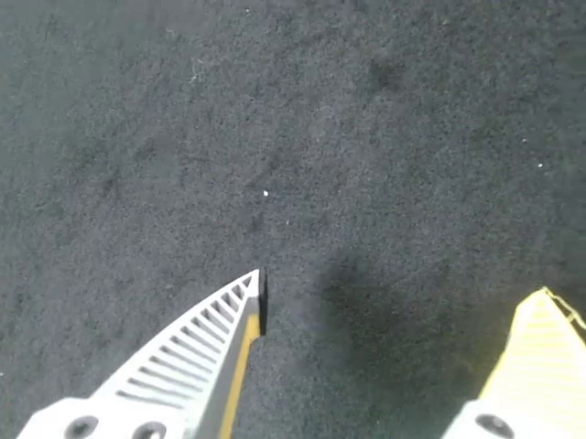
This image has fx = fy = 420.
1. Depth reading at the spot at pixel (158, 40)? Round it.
The depth is 0.19m.
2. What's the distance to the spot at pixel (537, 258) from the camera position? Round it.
Estimated at 0.13m.
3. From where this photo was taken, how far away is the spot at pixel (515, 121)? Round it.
Somewhere near 0.14m.
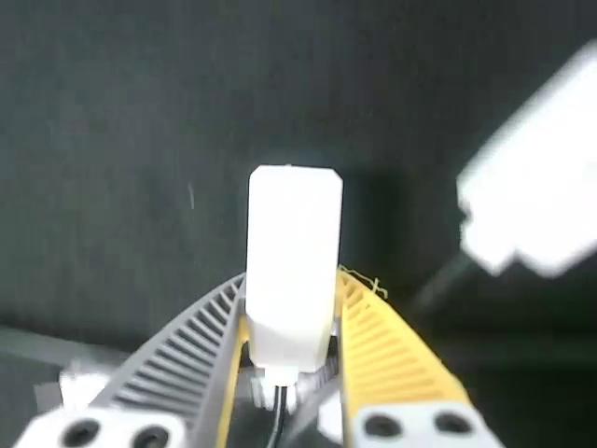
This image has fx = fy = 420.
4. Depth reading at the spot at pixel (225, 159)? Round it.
The depth is 0.12m.
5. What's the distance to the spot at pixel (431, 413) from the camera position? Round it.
Estimated at 0.07m.
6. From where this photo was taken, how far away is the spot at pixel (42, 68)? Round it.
Somewhere near 0.12m.
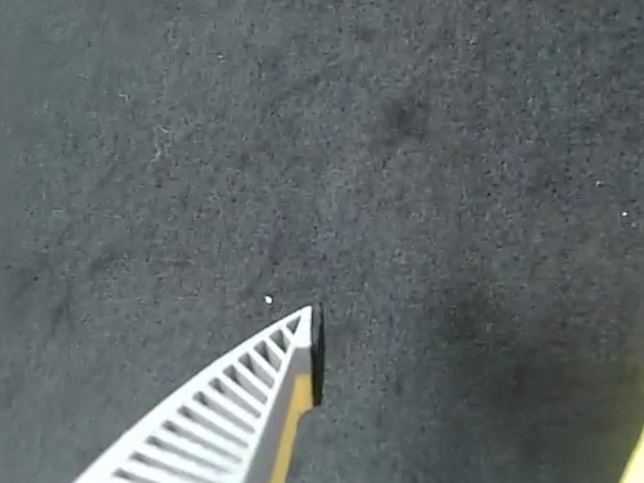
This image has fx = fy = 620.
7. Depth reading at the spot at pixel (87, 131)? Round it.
The depth is 0.21m.
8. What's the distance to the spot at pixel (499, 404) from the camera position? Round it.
Estimated at 0.15m.
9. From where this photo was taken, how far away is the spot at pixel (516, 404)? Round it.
Somewhere near 0.14m.
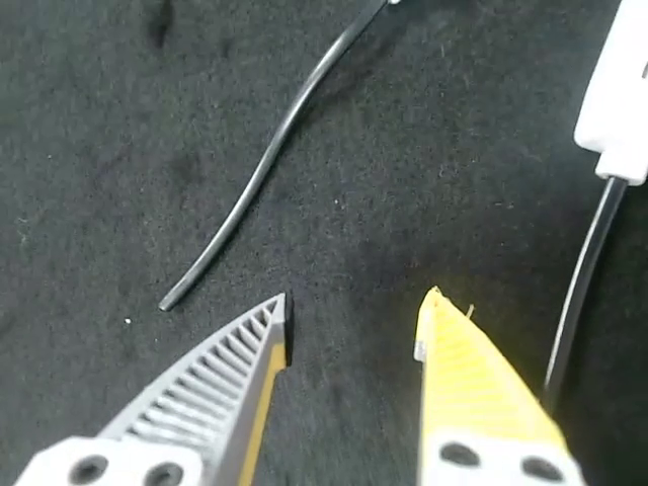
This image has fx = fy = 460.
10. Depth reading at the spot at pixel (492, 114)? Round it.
The depth is 0.15m.
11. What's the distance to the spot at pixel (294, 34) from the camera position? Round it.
Estimated at 0.17m.
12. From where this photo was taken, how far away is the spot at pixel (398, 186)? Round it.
Somewhere near 0.15m.
